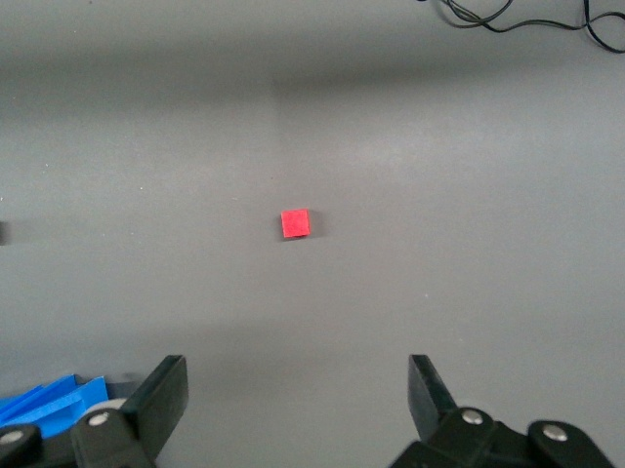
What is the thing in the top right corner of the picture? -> It is a thin, dark cable lying in loops.
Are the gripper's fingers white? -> No, the gripper's fingers are black.
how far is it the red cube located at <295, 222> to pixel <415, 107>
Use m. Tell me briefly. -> Roughly 0.242m.
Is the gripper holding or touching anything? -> No, nothing between its fingers.
